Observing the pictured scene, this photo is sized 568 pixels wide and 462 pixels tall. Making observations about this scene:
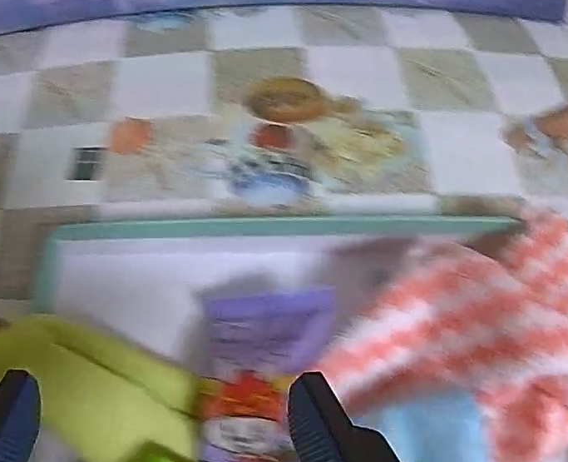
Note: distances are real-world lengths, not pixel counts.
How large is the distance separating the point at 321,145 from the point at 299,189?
3.5cm

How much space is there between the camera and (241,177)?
0.301 m

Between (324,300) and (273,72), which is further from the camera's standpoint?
(273,72)

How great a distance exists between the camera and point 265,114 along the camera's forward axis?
1.062 ft

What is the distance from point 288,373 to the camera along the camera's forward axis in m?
0.204

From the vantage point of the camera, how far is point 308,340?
215 mm

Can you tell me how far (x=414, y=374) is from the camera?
21.0 cm

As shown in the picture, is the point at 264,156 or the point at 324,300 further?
the point at 264,156

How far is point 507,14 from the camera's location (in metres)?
0.387

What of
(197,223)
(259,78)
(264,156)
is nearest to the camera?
(197,223)

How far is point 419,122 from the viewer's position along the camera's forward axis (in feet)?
1.066

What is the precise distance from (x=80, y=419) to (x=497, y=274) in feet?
0.634

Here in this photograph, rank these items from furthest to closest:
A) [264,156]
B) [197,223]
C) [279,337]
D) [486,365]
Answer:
[264,156] → [197,223] → [279,337] → [486,365]

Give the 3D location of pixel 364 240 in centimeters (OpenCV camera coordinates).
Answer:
(4.3, 0.5, 26.9)

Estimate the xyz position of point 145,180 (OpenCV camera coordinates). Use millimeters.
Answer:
(-83, -31, 298)

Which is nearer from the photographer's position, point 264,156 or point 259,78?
point 264,156

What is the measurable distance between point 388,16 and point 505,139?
0.440ft

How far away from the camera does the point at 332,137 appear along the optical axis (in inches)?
12.46

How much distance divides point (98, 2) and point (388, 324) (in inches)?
12.78

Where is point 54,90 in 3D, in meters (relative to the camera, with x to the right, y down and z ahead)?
(-0.162, -0.104, 0.333)

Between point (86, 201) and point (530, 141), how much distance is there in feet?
0.977

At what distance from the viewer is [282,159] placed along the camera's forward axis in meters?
0.307

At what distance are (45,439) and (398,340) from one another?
177mm
